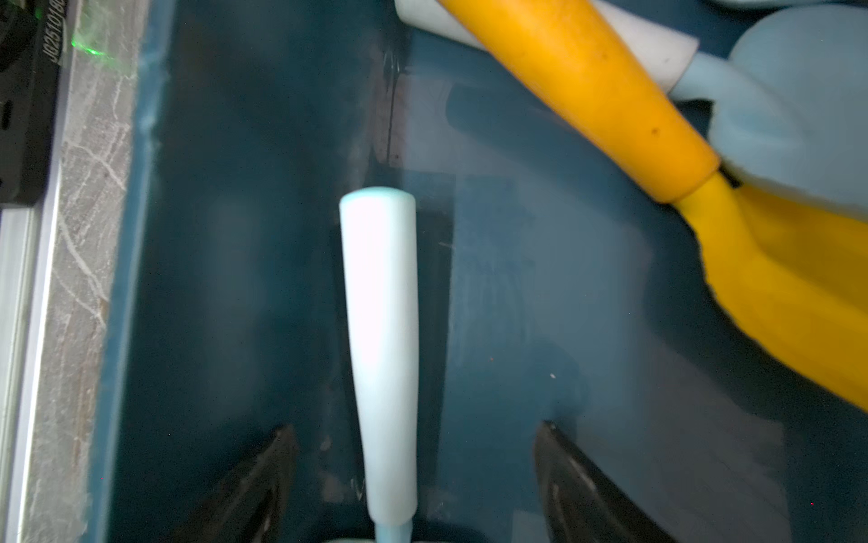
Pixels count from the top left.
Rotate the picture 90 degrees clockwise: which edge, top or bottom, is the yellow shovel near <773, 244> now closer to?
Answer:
Bottom.
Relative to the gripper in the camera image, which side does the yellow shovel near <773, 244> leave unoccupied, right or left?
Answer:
Left.
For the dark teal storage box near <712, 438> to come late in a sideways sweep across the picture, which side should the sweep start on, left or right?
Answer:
Left.
